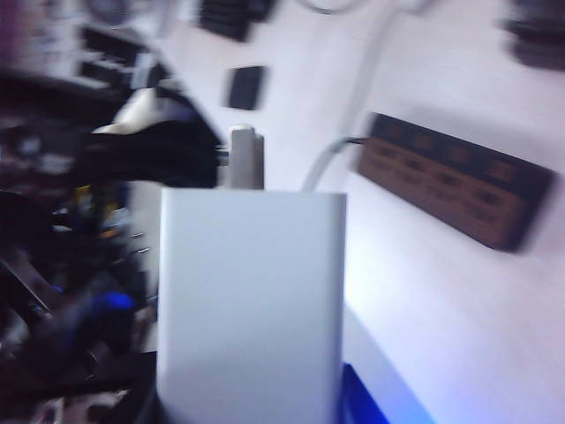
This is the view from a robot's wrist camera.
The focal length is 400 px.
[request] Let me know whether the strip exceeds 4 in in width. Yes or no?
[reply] no
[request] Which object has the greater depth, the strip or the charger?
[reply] the strip
